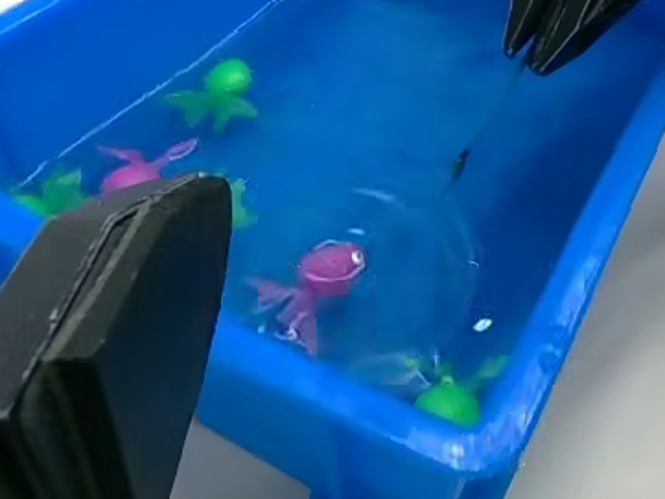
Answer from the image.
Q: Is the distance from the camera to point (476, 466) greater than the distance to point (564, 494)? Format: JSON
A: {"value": false}
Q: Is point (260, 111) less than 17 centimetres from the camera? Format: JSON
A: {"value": false}
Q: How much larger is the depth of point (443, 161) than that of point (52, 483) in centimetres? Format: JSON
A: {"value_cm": 21.6}
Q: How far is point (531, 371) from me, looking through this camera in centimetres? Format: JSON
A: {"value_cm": 15.2}
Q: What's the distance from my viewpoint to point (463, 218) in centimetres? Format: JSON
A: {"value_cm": 25.6}
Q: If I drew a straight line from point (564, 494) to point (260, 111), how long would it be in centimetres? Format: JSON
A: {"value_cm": 18.3}
